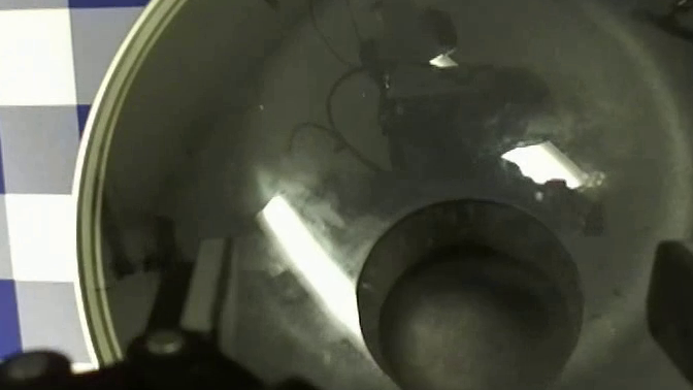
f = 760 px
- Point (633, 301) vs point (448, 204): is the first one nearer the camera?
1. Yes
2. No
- 2.
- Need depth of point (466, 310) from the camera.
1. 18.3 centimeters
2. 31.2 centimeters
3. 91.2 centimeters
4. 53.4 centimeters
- 1.
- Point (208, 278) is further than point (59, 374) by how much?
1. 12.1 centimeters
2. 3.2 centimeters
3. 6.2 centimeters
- 2.
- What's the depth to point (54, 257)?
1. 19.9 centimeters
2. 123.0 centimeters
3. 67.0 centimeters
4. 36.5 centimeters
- 4.
